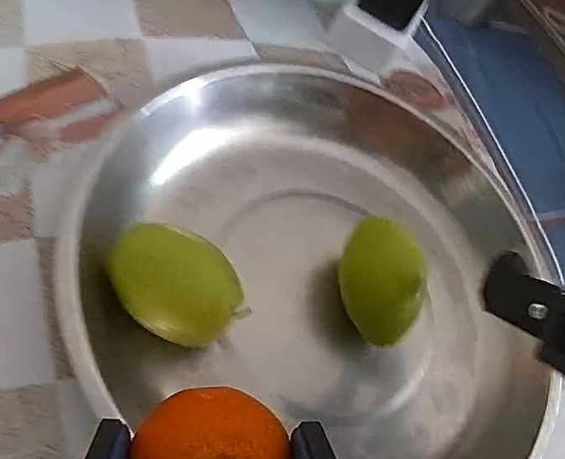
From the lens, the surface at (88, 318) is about 15.7 centimeters away.
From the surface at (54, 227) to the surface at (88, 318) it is 6.0 centimeters.
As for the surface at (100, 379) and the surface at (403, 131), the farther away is the surface at (403, 131).
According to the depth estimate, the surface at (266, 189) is 24.5 centimeters from the camera.
